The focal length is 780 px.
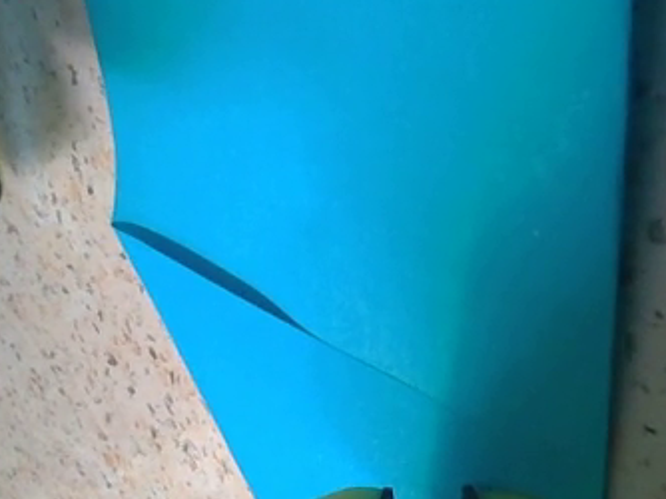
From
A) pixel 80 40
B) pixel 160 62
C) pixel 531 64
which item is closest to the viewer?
pixel 531 64

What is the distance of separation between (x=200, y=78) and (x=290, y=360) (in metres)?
0.041

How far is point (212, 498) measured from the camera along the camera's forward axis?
15.0 cm

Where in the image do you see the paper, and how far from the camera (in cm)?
(377,50), 8.0 cm

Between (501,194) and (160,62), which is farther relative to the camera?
(160,62)

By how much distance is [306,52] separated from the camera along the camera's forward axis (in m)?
0.089

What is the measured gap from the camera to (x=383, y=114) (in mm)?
82

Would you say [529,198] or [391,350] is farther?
[391,350]

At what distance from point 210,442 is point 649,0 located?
11.1 cm

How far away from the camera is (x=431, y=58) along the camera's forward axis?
0.246 ft

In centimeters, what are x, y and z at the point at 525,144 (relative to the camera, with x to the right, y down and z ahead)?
(1.8, -1.0, 7.0)

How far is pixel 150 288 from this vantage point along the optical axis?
0.140m

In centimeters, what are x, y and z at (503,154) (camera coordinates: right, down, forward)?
(1.6, -0.9, 7.2)

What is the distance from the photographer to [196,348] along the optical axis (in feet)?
0.438

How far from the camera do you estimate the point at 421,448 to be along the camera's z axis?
95 mm

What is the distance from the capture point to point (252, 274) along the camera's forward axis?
113mm

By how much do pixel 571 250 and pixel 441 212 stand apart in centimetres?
1.5
